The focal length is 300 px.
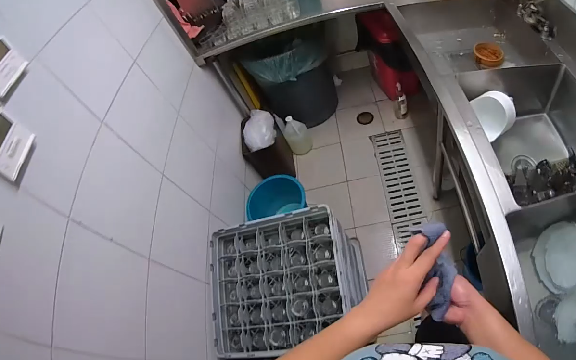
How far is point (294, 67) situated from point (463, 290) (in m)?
1.442

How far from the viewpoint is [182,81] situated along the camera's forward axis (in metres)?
1.206

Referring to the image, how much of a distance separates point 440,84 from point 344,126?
1.201m

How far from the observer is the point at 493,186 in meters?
0.568

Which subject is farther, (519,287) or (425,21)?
(425,21)

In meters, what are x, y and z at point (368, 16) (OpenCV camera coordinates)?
(0.433, -0.970, 1.496)

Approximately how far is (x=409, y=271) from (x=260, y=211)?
1.231 metres

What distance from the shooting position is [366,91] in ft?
6.644

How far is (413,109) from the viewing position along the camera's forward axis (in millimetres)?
1806

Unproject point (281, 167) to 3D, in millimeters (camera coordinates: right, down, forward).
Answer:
(-39, -74, 1809)

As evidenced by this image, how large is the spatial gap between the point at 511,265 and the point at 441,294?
8.70 inches

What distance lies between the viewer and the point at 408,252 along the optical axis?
1.252 ft

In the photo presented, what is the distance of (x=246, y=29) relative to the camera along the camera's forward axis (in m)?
1.348

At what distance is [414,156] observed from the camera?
5.494 feet

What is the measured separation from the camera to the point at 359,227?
157.3 cm

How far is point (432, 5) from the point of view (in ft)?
4.095

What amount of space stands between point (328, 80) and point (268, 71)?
0.504m

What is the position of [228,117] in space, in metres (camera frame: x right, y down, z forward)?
(-0.330, -0.341, 1.579)

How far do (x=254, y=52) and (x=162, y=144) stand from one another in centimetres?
110.6
